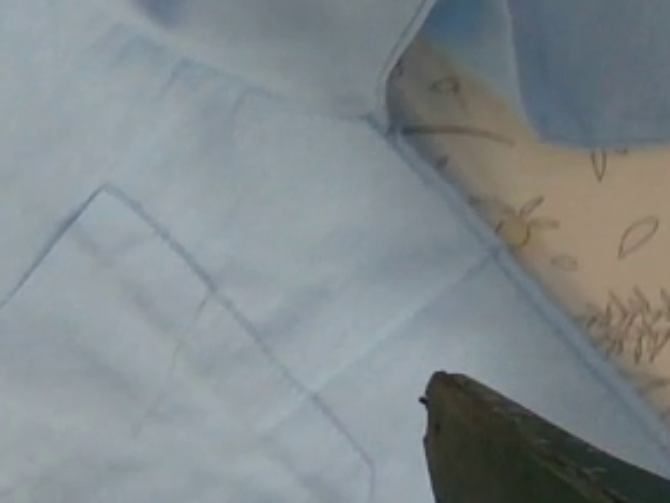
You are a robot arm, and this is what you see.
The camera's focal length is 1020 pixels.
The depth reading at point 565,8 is 256mm.
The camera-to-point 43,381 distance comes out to 325mm.
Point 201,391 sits 308mm from the camera.
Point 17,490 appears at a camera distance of 338mm.
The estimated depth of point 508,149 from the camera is 267mm.
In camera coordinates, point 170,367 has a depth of 309mm.
